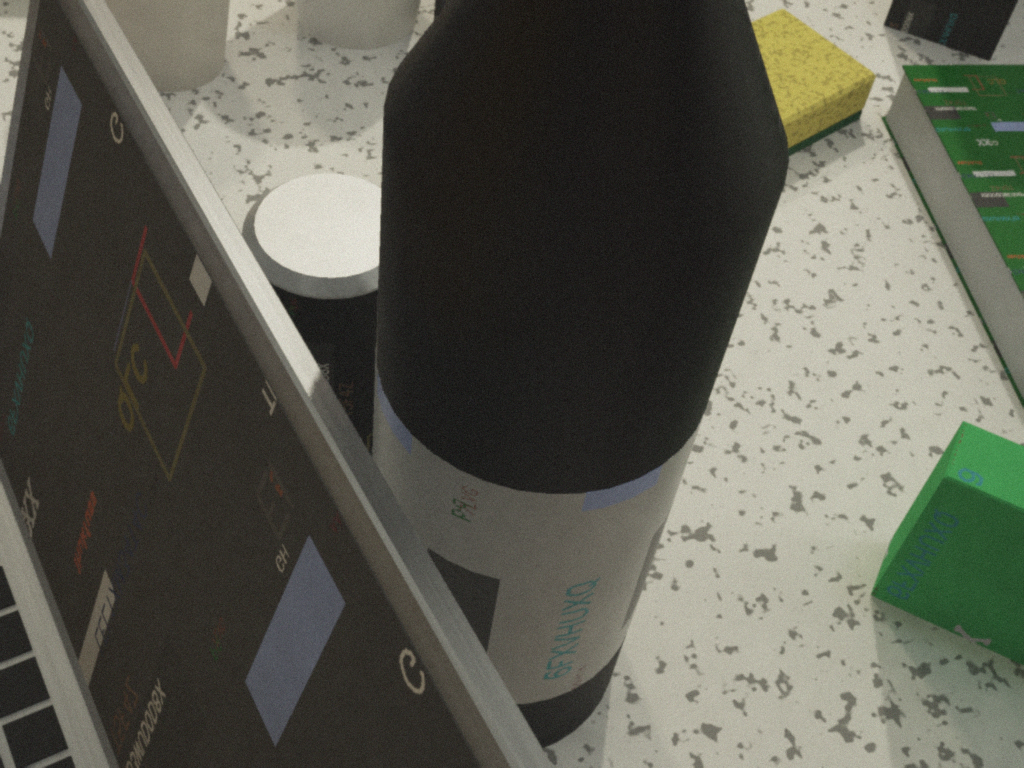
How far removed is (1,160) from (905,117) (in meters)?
0.434

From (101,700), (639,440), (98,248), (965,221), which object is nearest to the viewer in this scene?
(639,440)

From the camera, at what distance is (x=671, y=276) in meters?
0.257

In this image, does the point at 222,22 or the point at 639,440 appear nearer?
the point at 639,440

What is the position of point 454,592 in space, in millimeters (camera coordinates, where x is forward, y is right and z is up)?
(355, -16, -57)

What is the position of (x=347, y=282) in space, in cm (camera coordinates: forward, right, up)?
(37.8, -4.8, 3.0)

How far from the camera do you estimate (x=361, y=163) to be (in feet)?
1.995

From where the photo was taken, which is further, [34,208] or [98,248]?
[34,208]

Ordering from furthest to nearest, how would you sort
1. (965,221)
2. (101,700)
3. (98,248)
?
(965,221)
(101,700)
(98,248)

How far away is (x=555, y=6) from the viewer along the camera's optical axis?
23.5cm

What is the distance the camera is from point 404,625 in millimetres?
252

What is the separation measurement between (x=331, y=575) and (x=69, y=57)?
182 millimetres

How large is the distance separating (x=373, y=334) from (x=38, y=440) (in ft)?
0.394

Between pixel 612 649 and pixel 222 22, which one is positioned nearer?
pixel 612 649

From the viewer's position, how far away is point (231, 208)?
580mm

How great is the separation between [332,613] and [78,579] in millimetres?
164

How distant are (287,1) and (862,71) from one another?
30.0 cm

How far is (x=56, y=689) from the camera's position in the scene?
417 millimetres

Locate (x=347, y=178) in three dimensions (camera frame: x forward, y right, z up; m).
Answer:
(0.404, -0.051, 0.064)

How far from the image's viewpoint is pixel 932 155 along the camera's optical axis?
2.042 feet

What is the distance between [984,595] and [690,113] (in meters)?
0.280

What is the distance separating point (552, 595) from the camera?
1.144 ft

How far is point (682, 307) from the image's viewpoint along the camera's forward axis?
26.7 centimetres
